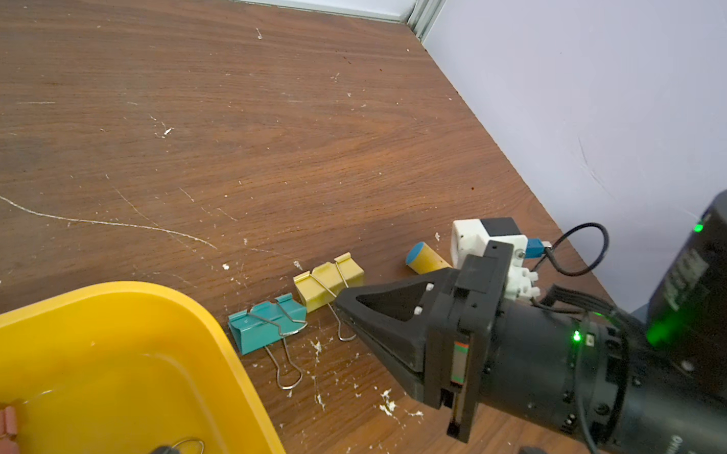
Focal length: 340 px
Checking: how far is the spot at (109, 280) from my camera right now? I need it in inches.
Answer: 8.6 in
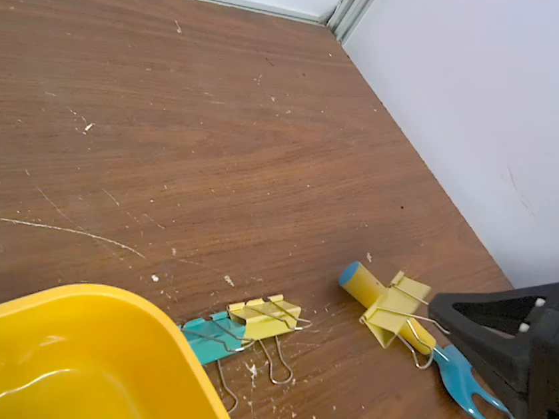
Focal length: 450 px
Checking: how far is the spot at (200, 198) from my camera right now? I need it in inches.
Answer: 14.7 in
